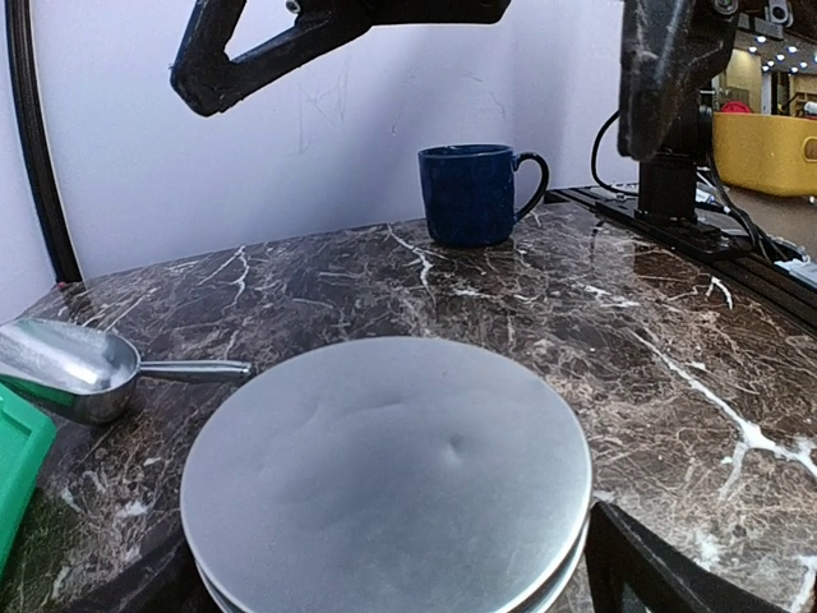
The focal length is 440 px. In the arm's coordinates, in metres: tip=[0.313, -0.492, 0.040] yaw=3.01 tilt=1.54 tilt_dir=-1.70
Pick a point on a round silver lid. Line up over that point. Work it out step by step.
Round silver lid: at (384, 475)
Where the gripper would land: (409, 539)
Error right in the picture ~ -0.001 m
Error up in the picture ~ -0.006 m (measured in the arm's xy plane; from this camera angle, the point appears above the landing spot)
Picture right, in the arm's axes = (cos(yaw), sin(yaw)) = (cos(3.01), sin(3.01)) = (-0.991, 0.131)
Picture up, in the arm's axes = (-sin(yaw), cos(yaw)) = (-0.131, -0.991)
Move = error right * picture right + error up * picture up = -0.001 * (-0.991, 0.131) + (-0.006) * (-0.131, -0.991) = (0.002, 0.006) m
New position = tip + move = (0.313, -0.492) + (0.002, 0.006) = (0.315, -0.486) m
Distance to move = sqrt(0.002**2 + 0.006**2) = 0.006 m
Already lined up (within 0.02 m)? 0.006 < 0.02, so yes
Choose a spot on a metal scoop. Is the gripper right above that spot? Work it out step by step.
Metal scoop: at (78, 370)
Where the gripper would land: (409, 539)
Error right in the picture ~ -0.180 m
Error up in the picture ~ 0.099 m
Picture right, in the arm's axes = (cos(yaw), sin(yaw)) = (cos(3.01), sin(3.01)) = (-0.991, 0.131)
Picture up, in the arm's axes = (-sin(yaw), cos(yaw)) = (-0.131, -0.991)
Move = error right * picture right + error up * picture up = -0.180 * (-0.991, 0.131) + 0.099 * (-0.131, -0.991) = (0.165, -0.122) m
New position = tip + move = (0.313, -0.492) + (0.165, -0.122) = (0.478, -0.614) m
Distance to move = sqrt(0.165**2 + (-0.122)**2) = 0.205 m
Lined up (within 0.02 m)? 0.205 >= 0.02, so no
